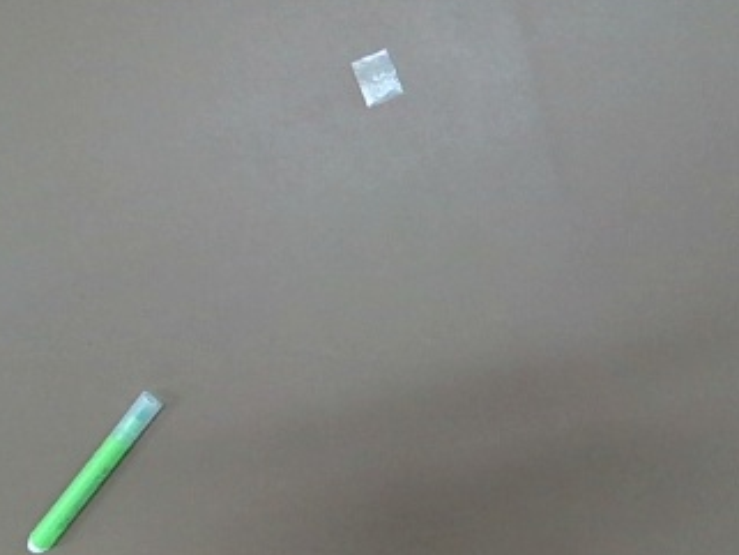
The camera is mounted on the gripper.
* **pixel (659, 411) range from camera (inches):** 21.8
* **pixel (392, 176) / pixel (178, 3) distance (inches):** 6.8
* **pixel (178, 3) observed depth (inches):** 22.0
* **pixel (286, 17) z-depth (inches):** 21.8
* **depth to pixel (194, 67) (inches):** 22.1
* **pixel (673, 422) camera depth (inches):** 21.8
